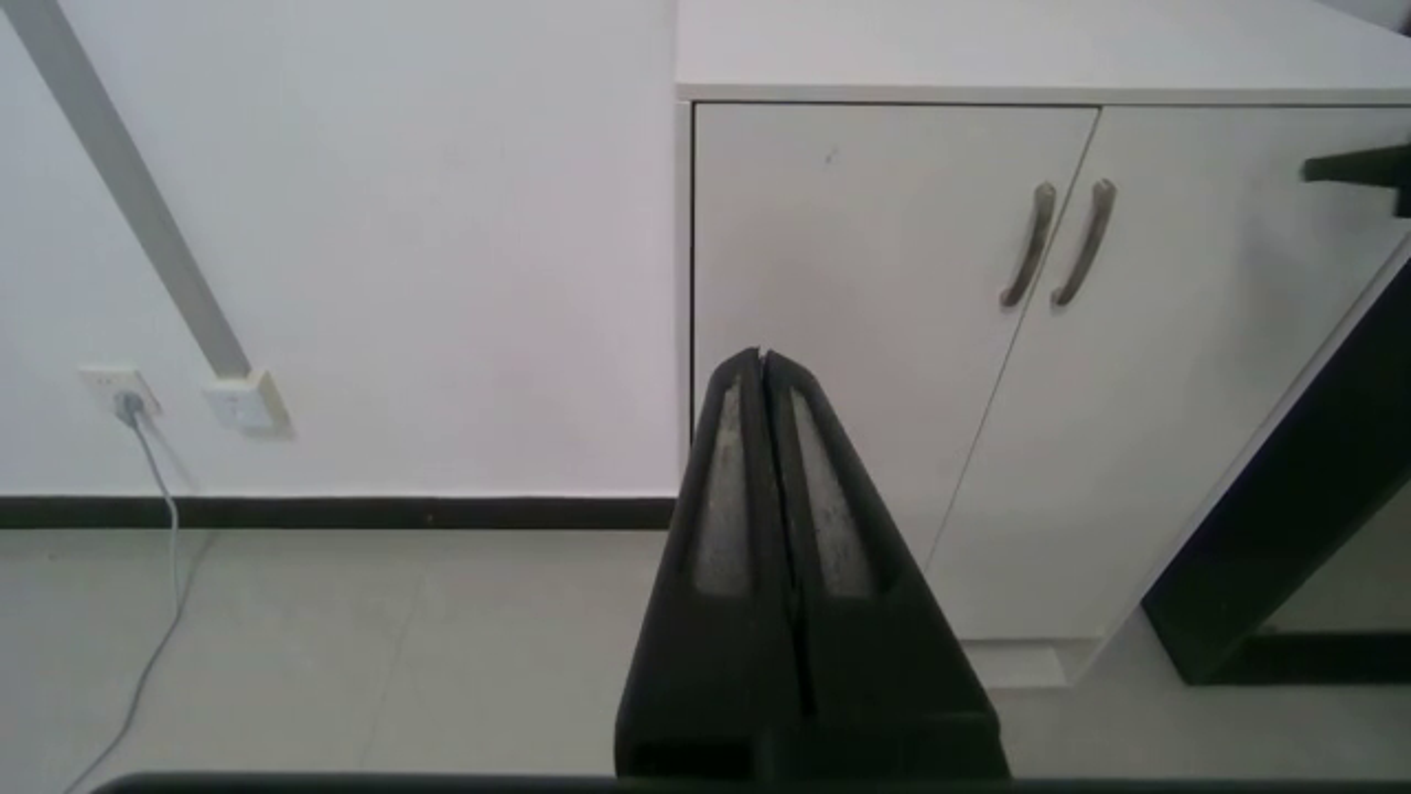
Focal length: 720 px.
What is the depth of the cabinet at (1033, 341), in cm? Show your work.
True size: about 57.1 cm
Opposite edges: (691, 341), (1334, 341)
Apparent size = 1334 - 691 = 643 px
Depth = focal length * true size / apparent size = 720 * 57.1 / 643 = 63.9 cm
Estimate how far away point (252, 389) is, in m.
1.027
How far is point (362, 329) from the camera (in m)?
0.997
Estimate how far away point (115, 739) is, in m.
1.031
